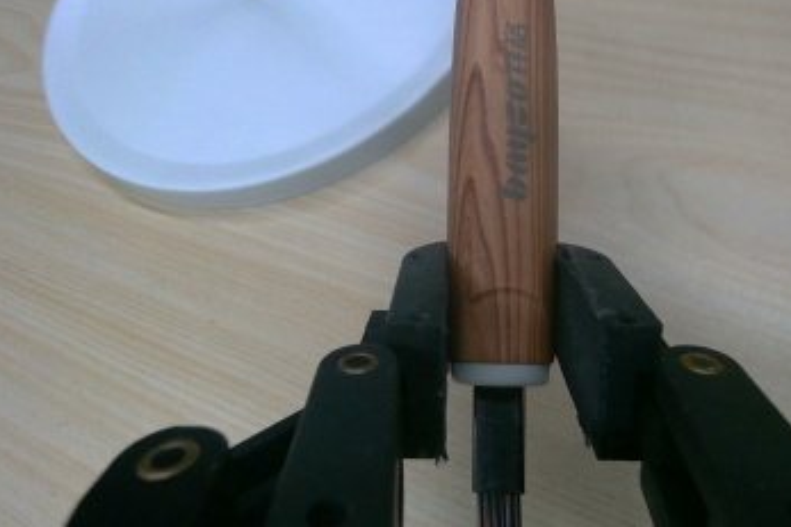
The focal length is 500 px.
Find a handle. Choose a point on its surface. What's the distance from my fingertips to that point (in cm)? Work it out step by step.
Where the fingertips would meet: at (498, 291), depth ≈ 11.2 cm
Handle: at (502, 211), depth ≈ 9.0 cm
Forward = object depth - fingertip depth = 9.0 - 11.2 = -2.2 cm
Right of the fingertips ≈ -0.1 cm
Down from the fingertips ≈ -1.6 cm
Distance = √(forward² + right² + down²) = √((-2.2)² + (-0.1)² + (-1.6)²) = 2.7 cm
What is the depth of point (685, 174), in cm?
15.7
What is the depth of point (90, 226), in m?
0.194
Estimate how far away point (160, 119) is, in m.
0.193
